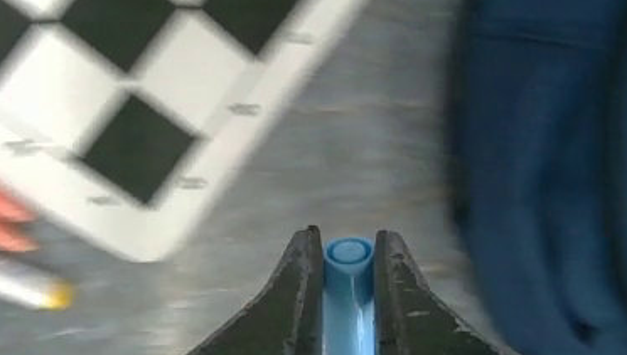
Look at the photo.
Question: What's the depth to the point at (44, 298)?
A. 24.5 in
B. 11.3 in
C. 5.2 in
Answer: B

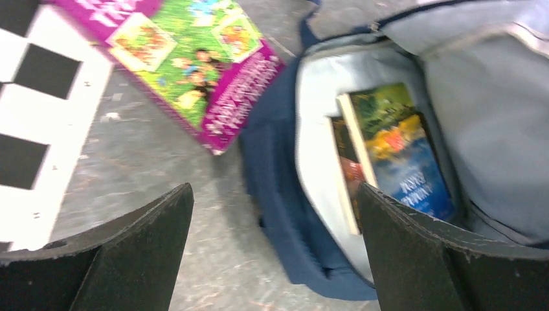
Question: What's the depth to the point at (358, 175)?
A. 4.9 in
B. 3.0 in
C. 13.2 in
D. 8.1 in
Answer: C

